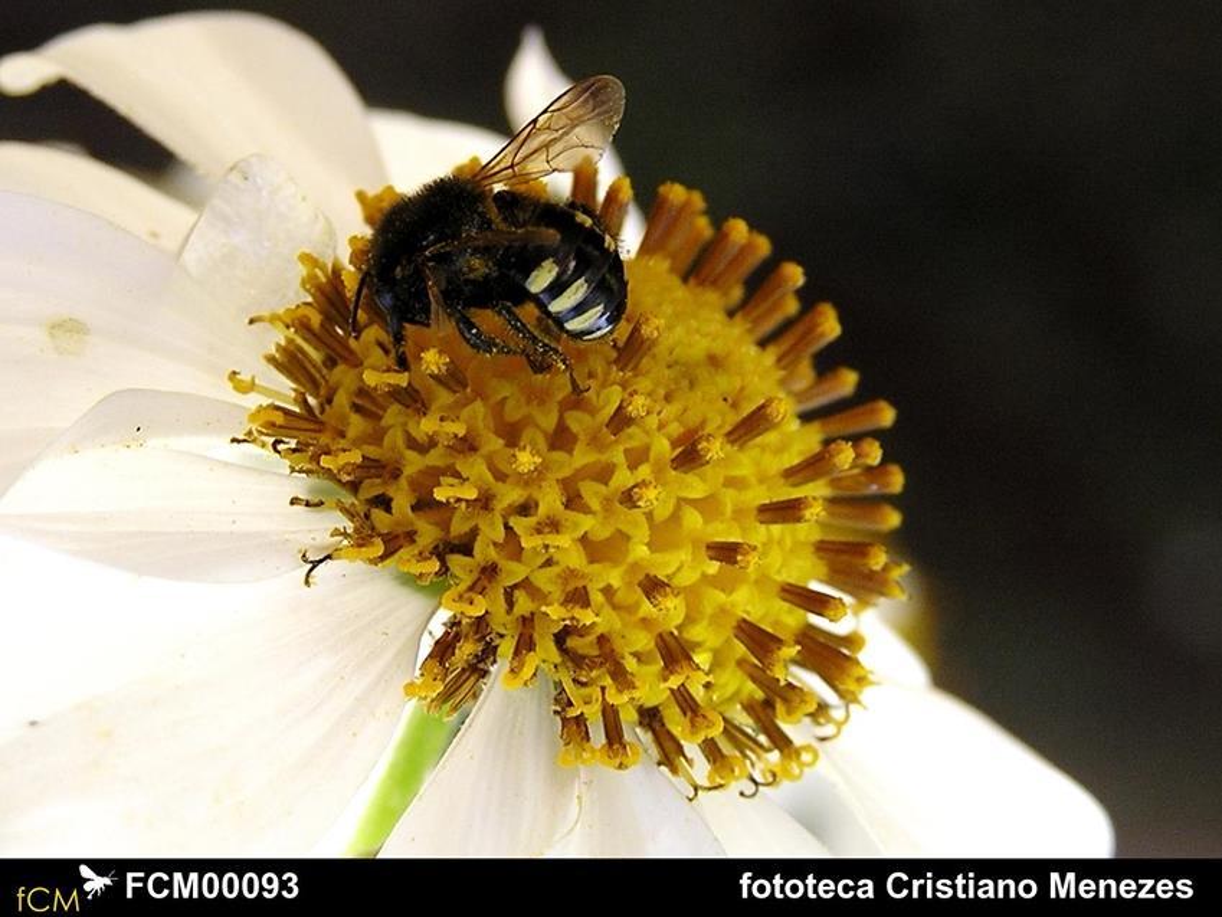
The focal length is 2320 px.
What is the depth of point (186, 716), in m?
0.060
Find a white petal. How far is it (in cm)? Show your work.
Pixel: (955, 785)
Edge pixels: (822, 744), (1110, 834)
Size in pixels = √((1110 − 822)² + (834 − 744)²) = 302 px
Physical size ≈ 1.0 cm
Distance from the camera = focal length × physical size / size in pixels = 2320 × 1.0 / 302 = 7.7 cm
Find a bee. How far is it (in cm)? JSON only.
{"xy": [505, 244], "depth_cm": 5.9}
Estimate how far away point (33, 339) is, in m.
0.061
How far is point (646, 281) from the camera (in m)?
0.069
